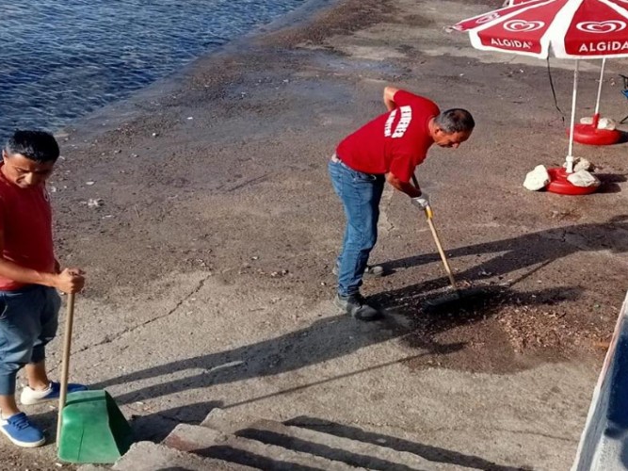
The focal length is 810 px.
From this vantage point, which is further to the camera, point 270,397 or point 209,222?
point 209,222

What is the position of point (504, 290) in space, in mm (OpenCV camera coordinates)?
(1669, 483, 7109)

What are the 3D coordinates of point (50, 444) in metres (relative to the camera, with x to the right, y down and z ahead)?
(-1.65, 1.30, 5.08)

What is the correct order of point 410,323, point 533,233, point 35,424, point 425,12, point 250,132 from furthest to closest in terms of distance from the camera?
1. point 425,12
2. point 250,132
3. point 533,233
4. point 410,323
5. point 35,424

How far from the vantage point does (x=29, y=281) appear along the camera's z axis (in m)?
4.56

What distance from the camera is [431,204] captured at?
8.87 meters

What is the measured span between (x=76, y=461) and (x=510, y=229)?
16.7ft

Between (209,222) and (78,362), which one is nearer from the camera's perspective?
(78,362)

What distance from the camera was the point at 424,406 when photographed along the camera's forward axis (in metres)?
5.57

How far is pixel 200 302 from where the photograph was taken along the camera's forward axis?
683 cm

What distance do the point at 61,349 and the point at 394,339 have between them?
254 centimetres

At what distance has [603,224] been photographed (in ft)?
27.7

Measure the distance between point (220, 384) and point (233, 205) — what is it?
10.9ft

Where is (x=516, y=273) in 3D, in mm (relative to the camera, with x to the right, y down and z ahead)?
(1853, 349, 7416)

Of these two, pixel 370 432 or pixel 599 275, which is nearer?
pixel 370 432

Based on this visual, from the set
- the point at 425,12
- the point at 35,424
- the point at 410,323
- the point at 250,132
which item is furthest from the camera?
the point at 425,12

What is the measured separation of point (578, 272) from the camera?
24.3 ft

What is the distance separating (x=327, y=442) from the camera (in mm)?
4781

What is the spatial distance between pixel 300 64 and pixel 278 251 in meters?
7.76

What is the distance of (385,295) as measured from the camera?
23.0 ft

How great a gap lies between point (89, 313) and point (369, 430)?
2624mm

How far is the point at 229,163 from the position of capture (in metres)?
10.0

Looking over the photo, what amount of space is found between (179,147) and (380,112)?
10.2 ft
